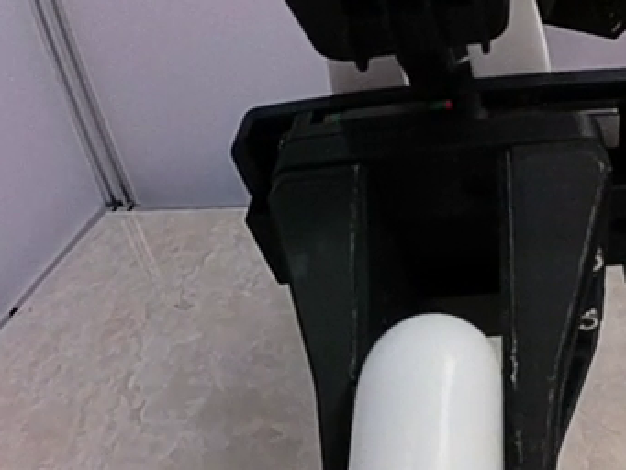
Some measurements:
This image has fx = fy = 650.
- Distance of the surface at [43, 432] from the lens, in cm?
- Approximately 53.1 cm
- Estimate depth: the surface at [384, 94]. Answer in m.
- Approximately 0.148 m
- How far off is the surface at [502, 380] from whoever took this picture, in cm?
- Approximately 10.1 cm
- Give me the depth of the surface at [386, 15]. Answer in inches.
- Approximately 4.0 in
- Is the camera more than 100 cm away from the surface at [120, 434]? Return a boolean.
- False
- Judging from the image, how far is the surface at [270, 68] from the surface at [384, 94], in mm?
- Approximately 626 mm
